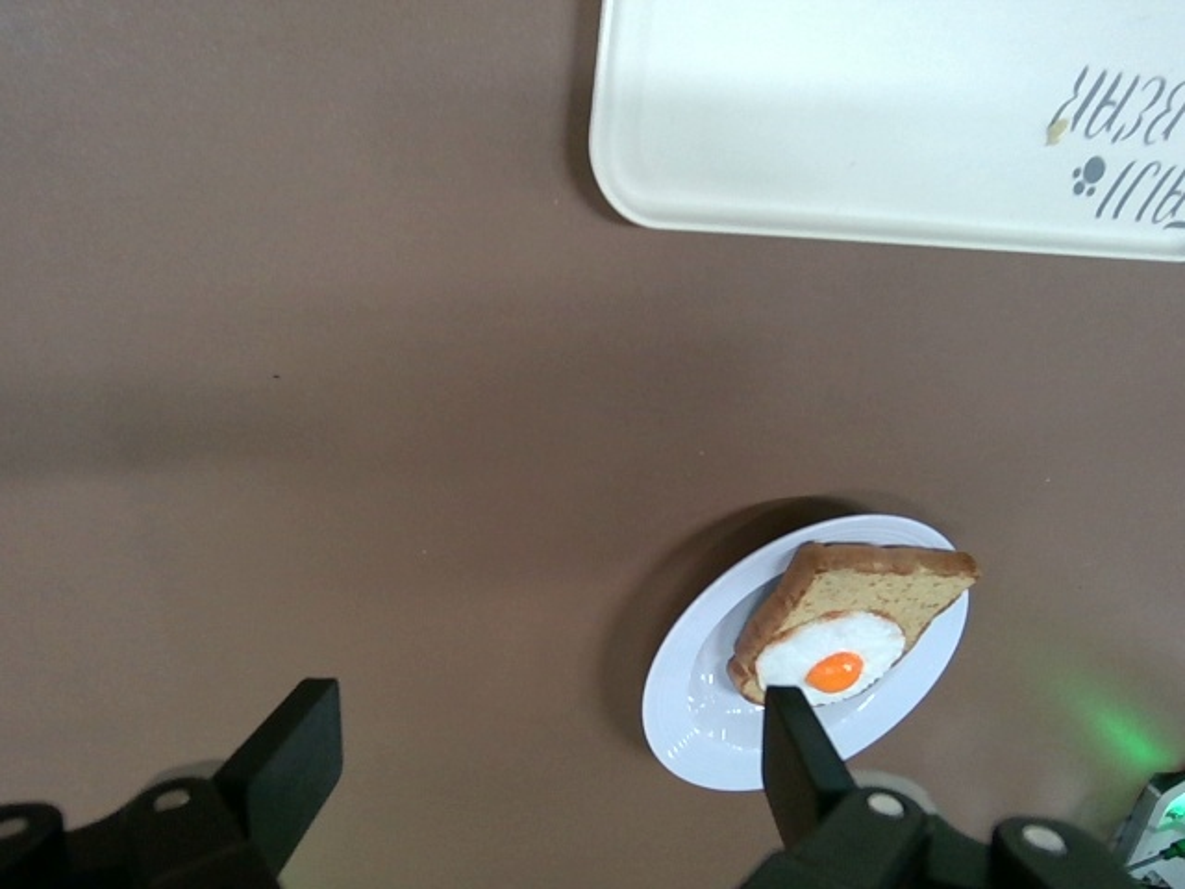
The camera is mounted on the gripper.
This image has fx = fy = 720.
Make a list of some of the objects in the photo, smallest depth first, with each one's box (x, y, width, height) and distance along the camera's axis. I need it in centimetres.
1. white rectangular tray: [591, 0, 594, 261], 34.3 cm
2. toast slice: [728, 543, 251, 161], 40.0 cm
3. fried egg: [755, 611, 150, 95], 42.1 cm
4. white oval plate: [642, 515, 326, 276], 44.4 cm

